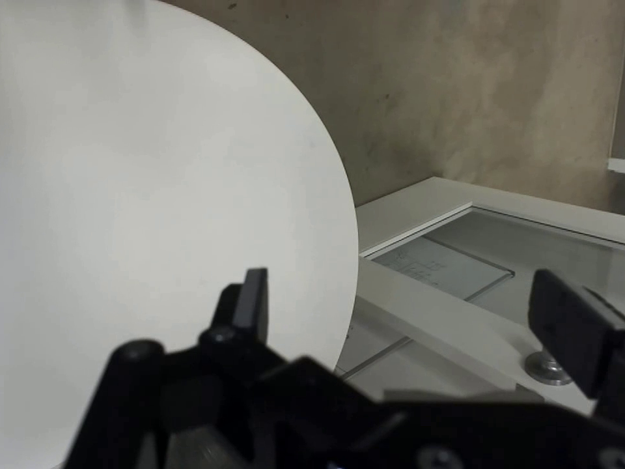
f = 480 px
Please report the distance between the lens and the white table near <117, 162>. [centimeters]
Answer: roughly 63.6 cm
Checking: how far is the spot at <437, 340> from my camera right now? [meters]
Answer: roughly 1.096 m
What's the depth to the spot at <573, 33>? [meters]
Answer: roughly 2.560 m
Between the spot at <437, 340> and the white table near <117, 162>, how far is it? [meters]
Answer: roughly 0.790 m
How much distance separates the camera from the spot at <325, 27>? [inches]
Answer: roughly 63.7 in
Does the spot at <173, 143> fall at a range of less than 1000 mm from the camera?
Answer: yes
